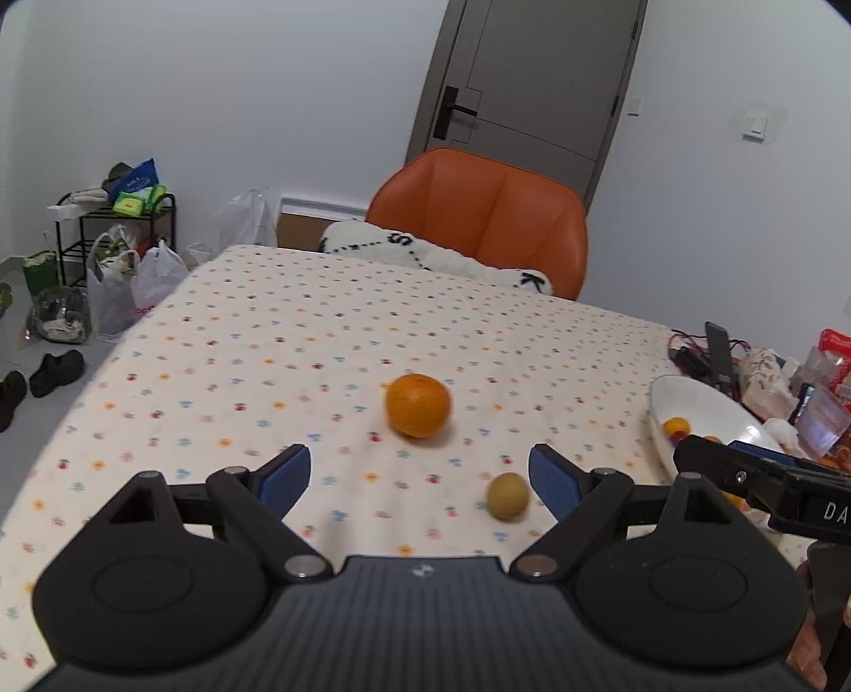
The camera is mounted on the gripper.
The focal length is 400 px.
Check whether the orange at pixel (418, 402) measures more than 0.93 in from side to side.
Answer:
yes
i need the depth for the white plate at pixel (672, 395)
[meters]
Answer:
around 0.34 m
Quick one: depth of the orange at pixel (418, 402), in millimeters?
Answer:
around 239 mm
